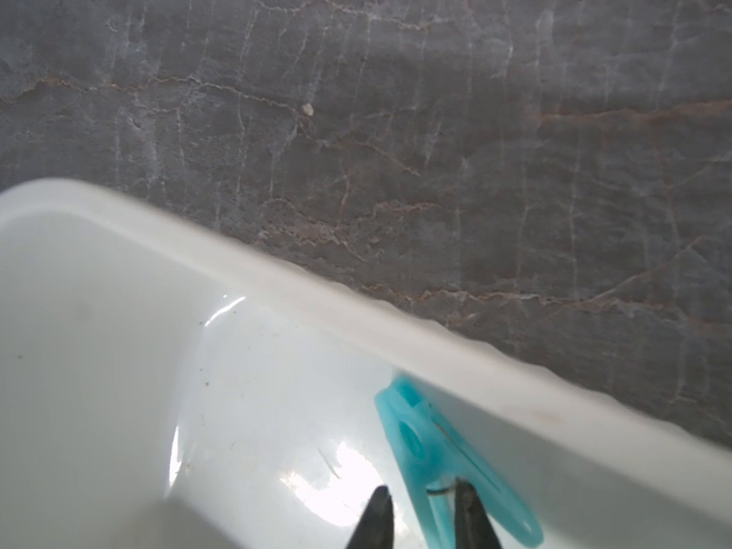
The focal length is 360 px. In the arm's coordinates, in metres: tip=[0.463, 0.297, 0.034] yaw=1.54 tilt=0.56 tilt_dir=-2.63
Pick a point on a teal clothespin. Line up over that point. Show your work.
Teal clothespin: at (412, 438)
Spot straight below the gripper: (424, 498)
Gap right in the image ≈ -0.003 m
Gap up in the image ≈ 0.016 m
Image right, in the arm's axes = (cos(yaw), sin(yaw)) = (cos(1.54), sin(1.54)) = (0.031, 1.000)
Image up, in the arm's axes = (-sin(yaw), cos(yaw)) = (-1.000, 0.031)
Move = gap right * image right + gap up * image up = -0.003 * (0.031, 1.000) + 0.016 * (-1.000, 0.031) = (-0.016, -0.003) m
Target = tip + move = (0.463, 0.297) + (-0.016, -0.003) = (0.447, 0.294) m
Length of the move = sqrt((-0.016)^2 + (-0.003)^2) = 0.016 m
Lined up to begin with (within 0.02 m)? 0.016 < 0.02, so yes
